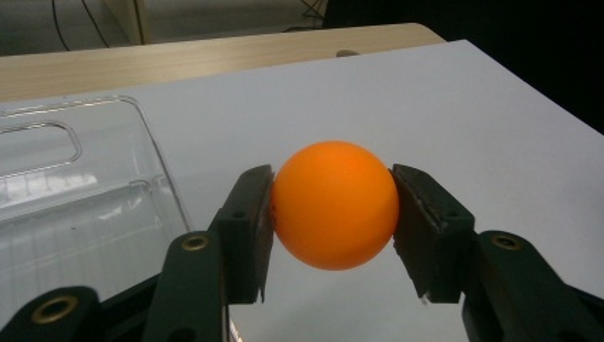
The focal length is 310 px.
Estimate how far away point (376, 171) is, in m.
0.077
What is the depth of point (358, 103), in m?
0.353
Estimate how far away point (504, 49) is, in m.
0.889
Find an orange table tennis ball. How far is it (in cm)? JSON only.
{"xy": [334, 195], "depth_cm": 7.2}
